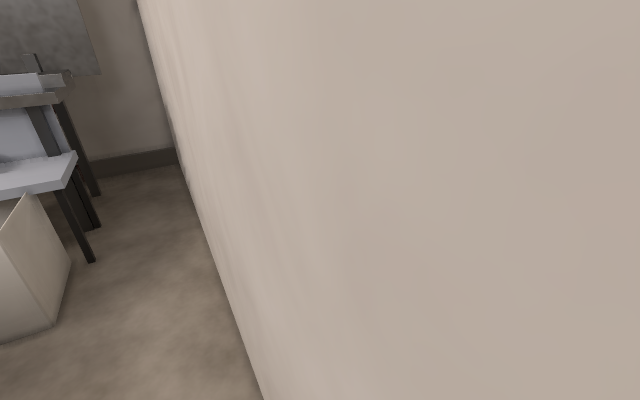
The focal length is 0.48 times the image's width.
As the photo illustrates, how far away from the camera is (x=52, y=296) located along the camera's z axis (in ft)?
4.682

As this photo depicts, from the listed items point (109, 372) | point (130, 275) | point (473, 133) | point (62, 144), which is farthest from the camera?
point (62, 144)

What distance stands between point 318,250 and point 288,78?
0.127 metres

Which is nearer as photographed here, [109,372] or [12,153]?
[109,372]

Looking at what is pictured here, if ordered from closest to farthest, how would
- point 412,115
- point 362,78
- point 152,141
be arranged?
point 412,115, point 362,78, point 152,141

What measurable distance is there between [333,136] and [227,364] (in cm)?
125.9

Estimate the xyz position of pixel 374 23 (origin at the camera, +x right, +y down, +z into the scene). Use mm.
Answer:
(22, -70, 126)

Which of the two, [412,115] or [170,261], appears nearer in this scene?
[412,115]

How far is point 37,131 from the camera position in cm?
171.0

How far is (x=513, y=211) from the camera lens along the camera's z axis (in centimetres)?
9.3

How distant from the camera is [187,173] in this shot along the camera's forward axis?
6.581ft

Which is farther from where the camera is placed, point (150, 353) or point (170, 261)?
point (170, 261)

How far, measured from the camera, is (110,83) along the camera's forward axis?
2.560 meters

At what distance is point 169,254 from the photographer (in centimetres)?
179.5

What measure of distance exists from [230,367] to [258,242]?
0.950 metres

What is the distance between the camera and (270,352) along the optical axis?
636 millimetres

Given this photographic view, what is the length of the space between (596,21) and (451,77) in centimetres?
3.8

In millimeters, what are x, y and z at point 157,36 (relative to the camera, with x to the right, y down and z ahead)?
(-667, -671, 1302)

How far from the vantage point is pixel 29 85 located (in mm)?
1646

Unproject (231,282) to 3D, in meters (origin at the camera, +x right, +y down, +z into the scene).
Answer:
(-0.297, 0.277, 1.064)

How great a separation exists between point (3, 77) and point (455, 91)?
2281 mm

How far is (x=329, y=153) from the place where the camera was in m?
0.189

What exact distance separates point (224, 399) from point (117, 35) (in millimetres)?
2694
